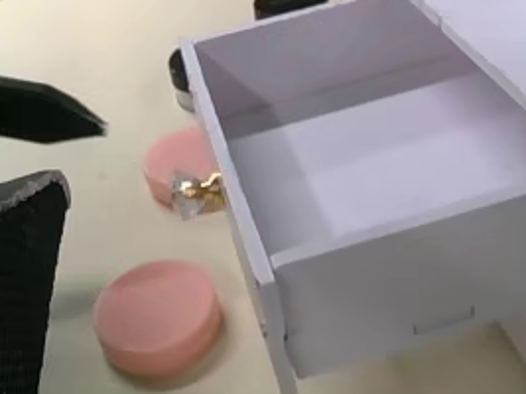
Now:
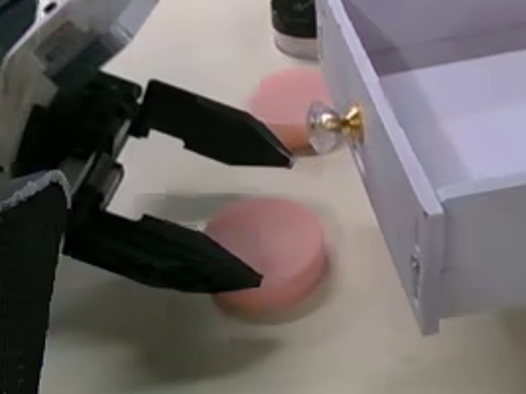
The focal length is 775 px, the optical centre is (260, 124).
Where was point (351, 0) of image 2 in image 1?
[216, 63]
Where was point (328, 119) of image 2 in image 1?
[187, 187]
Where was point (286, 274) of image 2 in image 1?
[180, 337]
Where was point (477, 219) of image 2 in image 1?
[312, 281]
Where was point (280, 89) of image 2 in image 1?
[177, 148]
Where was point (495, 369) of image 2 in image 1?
out of view
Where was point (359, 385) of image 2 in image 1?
out of view
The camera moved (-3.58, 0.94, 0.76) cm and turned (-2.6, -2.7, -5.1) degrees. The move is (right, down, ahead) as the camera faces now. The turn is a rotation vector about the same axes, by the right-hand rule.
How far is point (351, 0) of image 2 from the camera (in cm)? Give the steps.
Same point in image 1: (216, 63)
Lens distortion: small
Corrected for the turn = (216, 63) rotated by (2.6, 2.7, 5.1) degrees = (260, 26)
Parallax in x = 260 − 351 = -91 px
Pixels from centre = 260 − 260 = 0 px
Depth = (focal length × move right − pixels from centre × move ahead) / parallax = (775 × (-3.58) − 0 × 0.76) / (-91) = (-2774.5 − 0) / (-91) = -2774.5 / (-91) = 30.5 cm
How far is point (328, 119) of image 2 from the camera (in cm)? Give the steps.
Same point in image 1: (187, 187)
Lens distortion: small
Corrected for the turn = (187, 187) rotated by (2.6, 2.7, 5.1) degrees = (220, 147)
Parallax in x = 220 − 328 = -108 px
Pixels from centre = 220 − 260 = -40 px
Depth = (focal length × move right − pixels from centre × move ahead) / parallax = (775 × (-3.58) − (-40) × 0.76) / (-108) = (-2774.5 − (-30.4)) / (-108) = -2744.1 / (-108) = 25.4 cm
